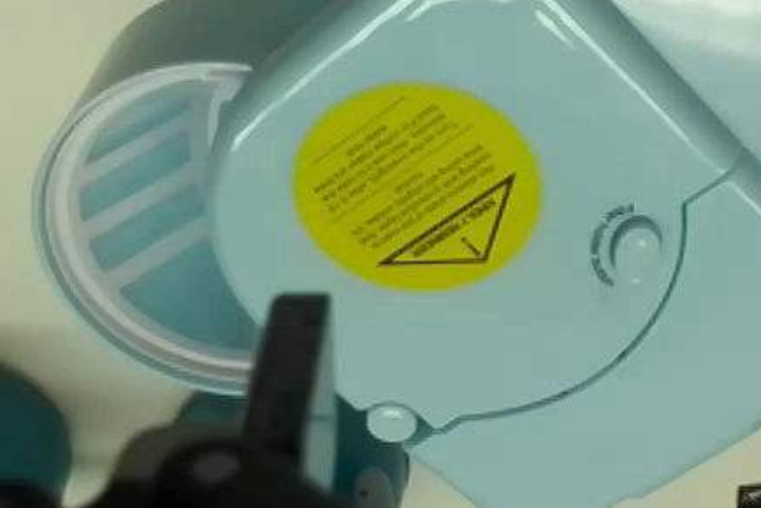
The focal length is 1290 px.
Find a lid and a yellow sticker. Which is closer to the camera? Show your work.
Lid: at (125, 166), depth ≈ 38.2 cm
Yellow sticker: at (413, 171), depth ≈ 33.5 cm
Comparison: 33.5 < 38.2
Closer: yellow sticker
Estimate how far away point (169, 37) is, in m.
0.367
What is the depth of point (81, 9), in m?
0.543
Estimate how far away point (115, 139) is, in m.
0.370
